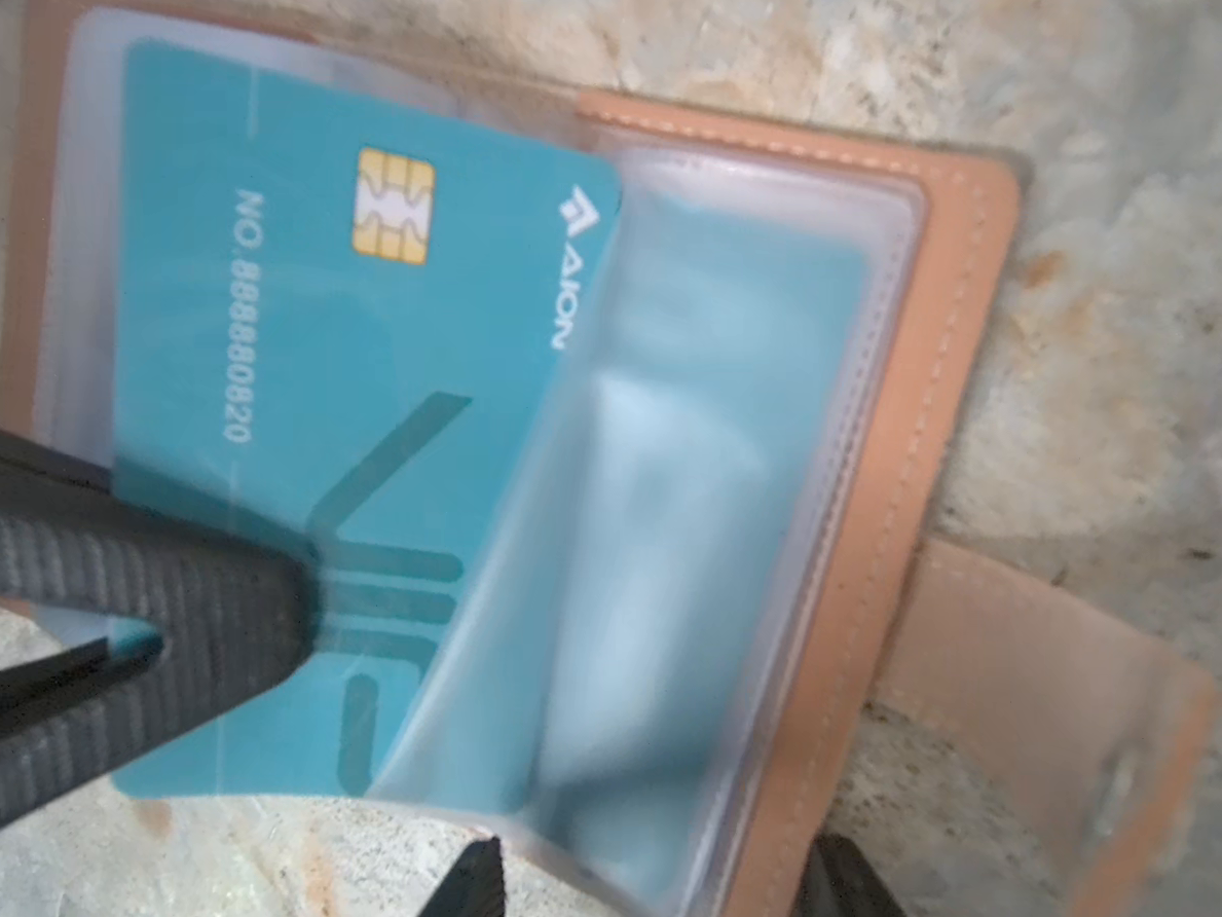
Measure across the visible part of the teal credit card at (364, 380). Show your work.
Real span ≈ 9.0 cm
Endpoints: (353, 795), (373, 99)
Apparent span = √((373 − 353)² + (795 − 99)²) = 696 px
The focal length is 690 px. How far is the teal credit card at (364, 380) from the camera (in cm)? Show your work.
Depth = focal length × real span ÷ apparent span = 690 × 9.0 ÷ 696 = 8.9 cm
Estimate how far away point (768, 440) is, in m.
0.093
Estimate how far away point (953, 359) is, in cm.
8.8
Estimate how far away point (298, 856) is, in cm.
12.7
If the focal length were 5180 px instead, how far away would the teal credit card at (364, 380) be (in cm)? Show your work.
Depth = focal length × real span ÷ apparent span = 5180 × 9.0 ÷ 696 = 67.0 cm
